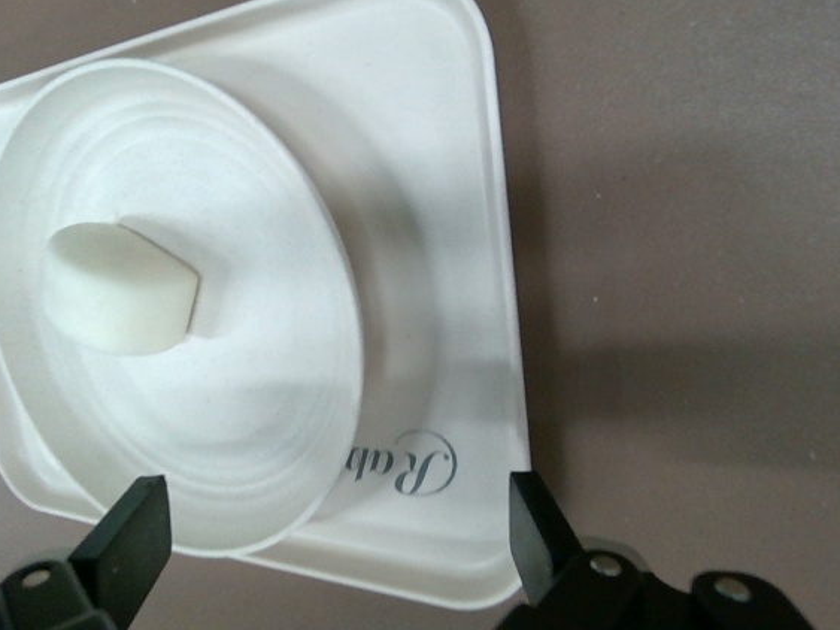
> With the camera held level facing north, which way from centre lies the bun, east or west?
Options: east | west
west
> In a 1x2 grid whose cells are indexed by decreasing x, which cell contains the plate located at (248, 362), column 1 or column 0?
Options: column 0 | column 1
column 1
